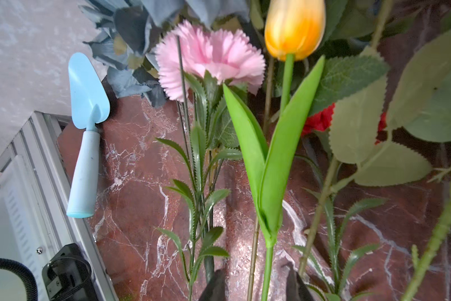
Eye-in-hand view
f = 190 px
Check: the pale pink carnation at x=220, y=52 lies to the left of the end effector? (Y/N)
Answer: Y
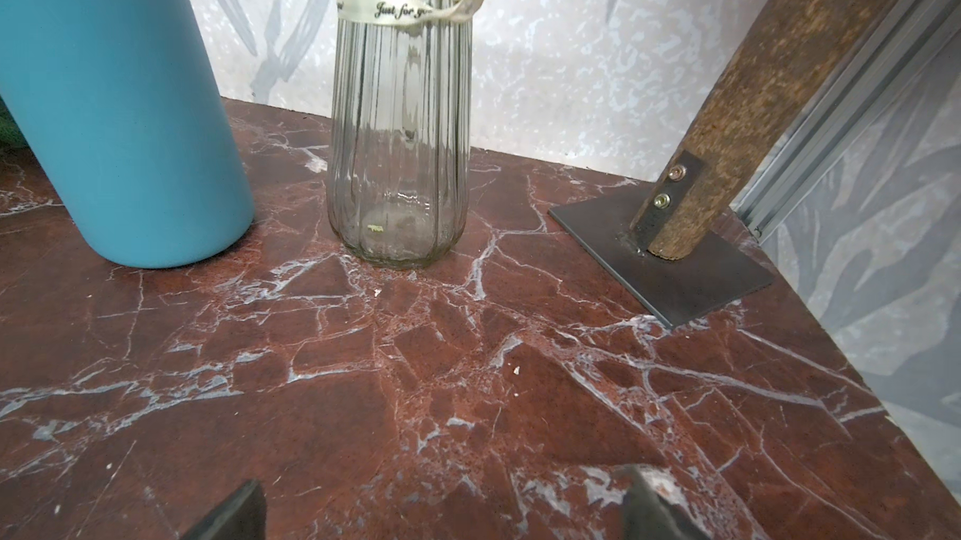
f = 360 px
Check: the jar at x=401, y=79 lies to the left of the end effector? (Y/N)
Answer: Y
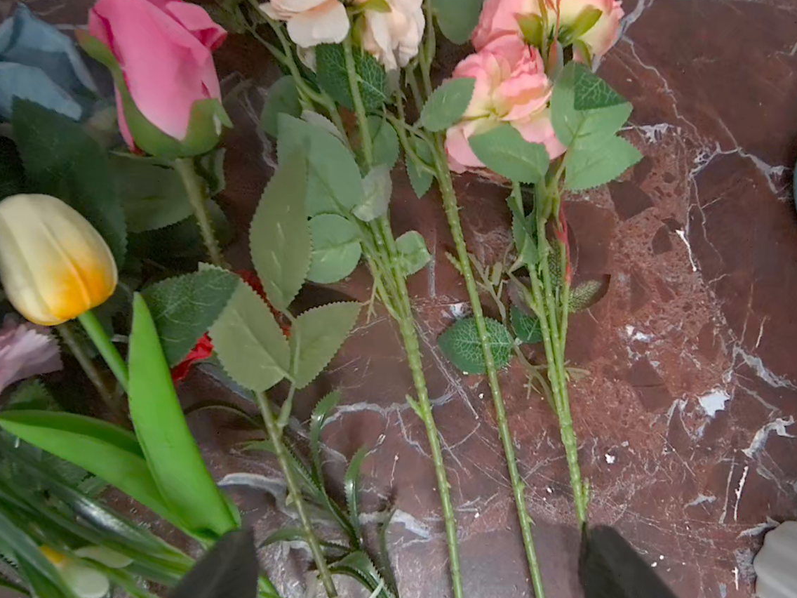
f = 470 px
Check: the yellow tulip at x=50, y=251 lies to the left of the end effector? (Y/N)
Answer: Y
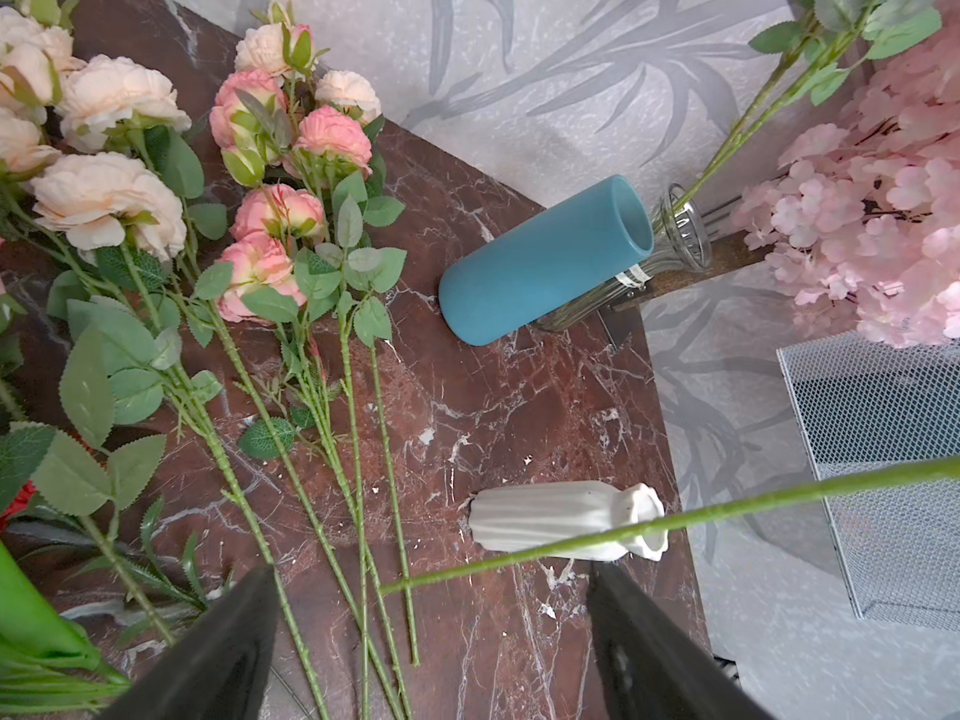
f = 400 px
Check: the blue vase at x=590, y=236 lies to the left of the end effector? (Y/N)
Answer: N
